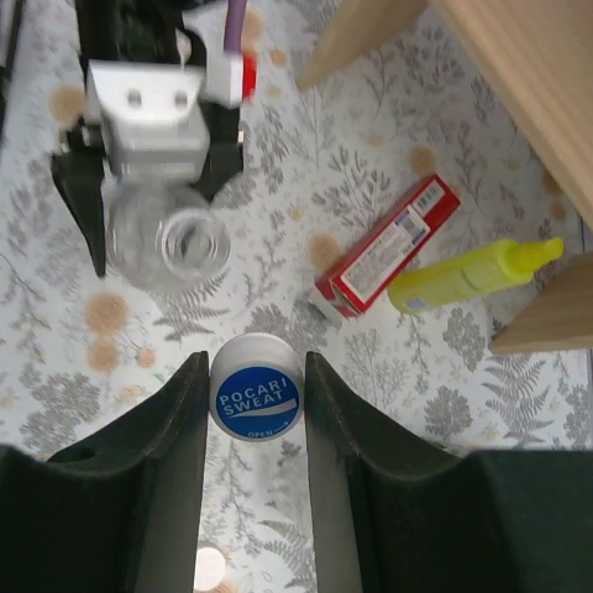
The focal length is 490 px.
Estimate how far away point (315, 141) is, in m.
0.555
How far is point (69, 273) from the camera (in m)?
0.459
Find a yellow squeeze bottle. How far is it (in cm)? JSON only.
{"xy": [503, 264], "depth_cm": 39.2}
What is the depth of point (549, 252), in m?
0.360
